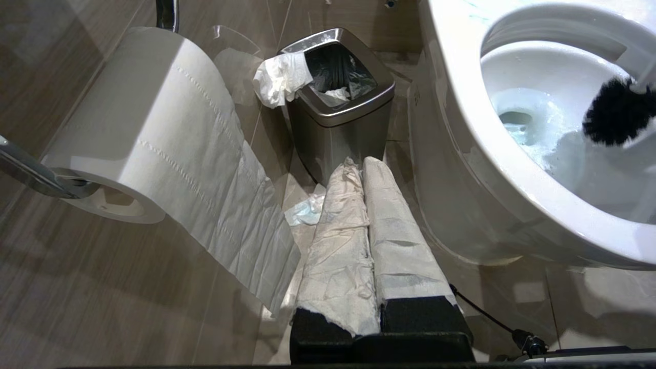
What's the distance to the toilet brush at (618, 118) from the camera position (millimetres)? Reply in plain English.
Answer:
The toilet brush at (618, 118) has a depth from the camera of 490 mm.
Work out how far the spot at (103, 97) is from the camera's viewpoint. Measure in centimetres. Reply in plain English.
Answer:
The spot at (103, 97) lies at roughly 17.2 cm from the camera.
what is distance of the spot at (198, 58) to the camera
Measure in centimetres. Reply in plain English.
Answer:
In camera coordinates, the spot at (198, 58) has a depth of 20.6 cm.
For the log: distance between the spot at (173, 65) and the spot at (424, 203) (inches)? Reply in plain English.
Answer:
The distance from the spot at (173, 65) to the spot at (424, 203) is 27.5 in.
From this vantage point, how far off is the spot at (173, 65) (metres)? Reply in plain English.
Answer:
Measured from the camera, the spot at (173, 65) is 0.192 m away.
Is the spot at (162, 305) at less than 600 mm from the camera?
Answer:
Yes
